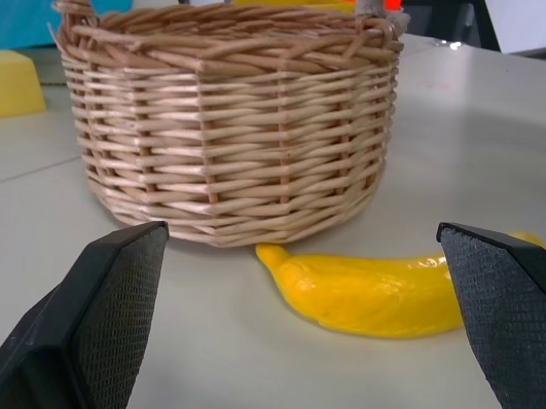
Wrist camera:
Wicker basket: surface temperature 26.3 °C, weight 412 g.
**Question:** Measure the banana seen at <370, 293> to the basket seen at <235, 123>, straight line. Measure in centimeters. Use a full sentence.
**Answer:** The distance of the banana seen at <370, 293> from the basket seen at <235, 123> is about 9.3 centimetres.

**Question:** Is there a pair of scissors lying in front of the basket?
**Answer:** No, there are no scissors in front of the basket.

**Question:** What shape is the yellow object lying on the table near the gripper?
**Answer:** It is long and gently curved, with a narrow stem-like end.

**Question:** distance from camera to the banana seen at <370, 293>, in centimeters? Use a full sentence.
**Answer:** From where the picture was taken, the banana seen at <370, 293> is about 16.8 centimetres away.

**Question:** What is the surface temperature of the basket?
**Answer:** 26.3 °C

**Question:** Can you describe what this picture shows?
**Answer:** A wicker basket and a yellow toy-like banana sit on a pale tabletop, with two dark gripper fingers reaching in from the lower corners.

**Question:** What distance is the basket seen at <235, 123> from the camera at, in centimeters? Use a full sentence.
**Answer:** In camera coordinates, the basket seen at <235, 123> has a depth of 18.1 centimetres.

